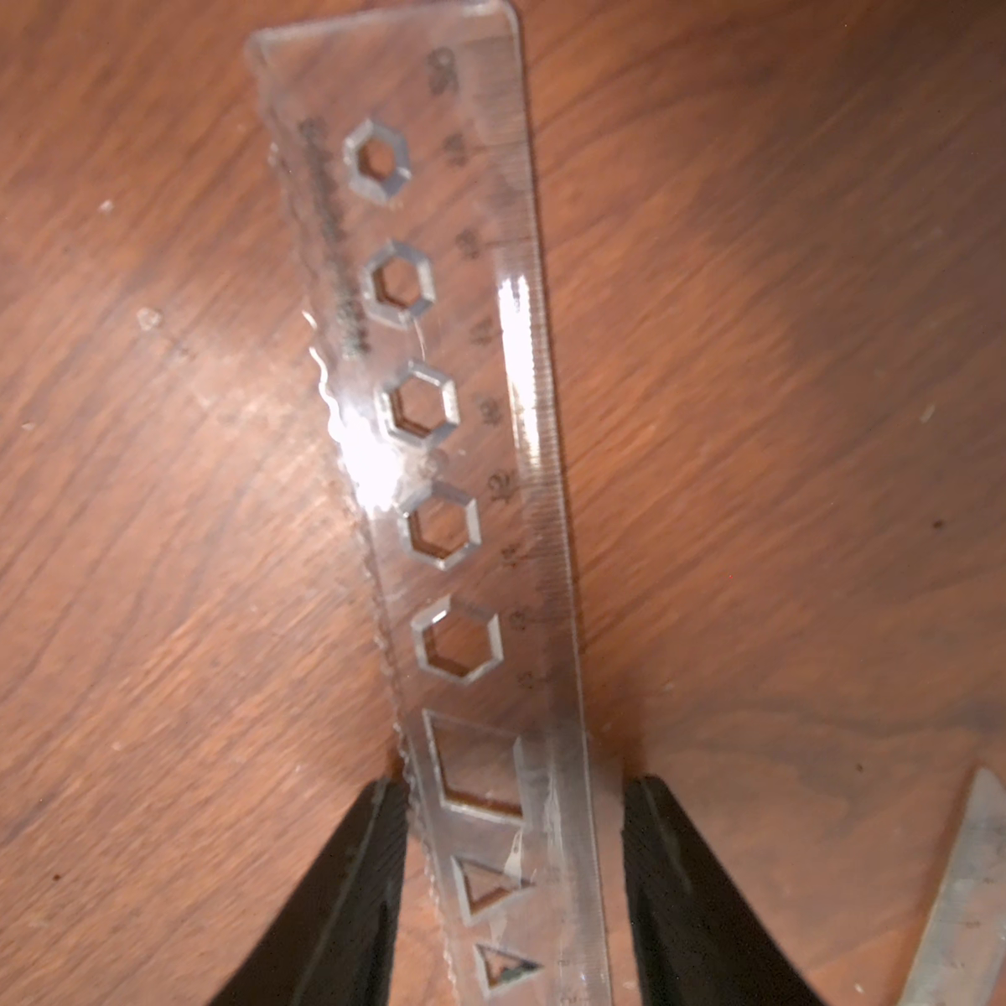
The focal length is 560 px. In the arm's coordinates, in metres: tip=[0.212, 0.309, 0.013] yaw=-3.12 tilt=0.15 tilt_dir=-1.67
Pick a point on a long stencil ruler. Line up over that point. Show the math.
Long stencil ruler: at (391, 92)
Spot straight below the gripper: (528, 798)
Error right in the image ≈ -0.017 m
Error up in the image ≈ 0.099 m
Image right, in the arm's axes = (cos(yaw), sin(yaw)) = (cos(-3.12), sin(-3.12)) = (-1.000, -0.022)
Image up, in the arm's axes = (-sin(yaw), cos(yaw)) = (0.022, -1.000)
Move = error right × image right + error up × image up = -0.017 × (-1.000, -0.022) + 0.099 × (0.022, -1.000) = (0.019, -0.099) m
New position = tip + move = (0.212, 0.309) + (0.019, -0.099) = (0.231, 0.210) m
Length of the move = √(0.019² + (-0.099)²) = 0.101 m
Lined up before the move (within 0.02 m)? 0.101 ≥ 0.02, so no
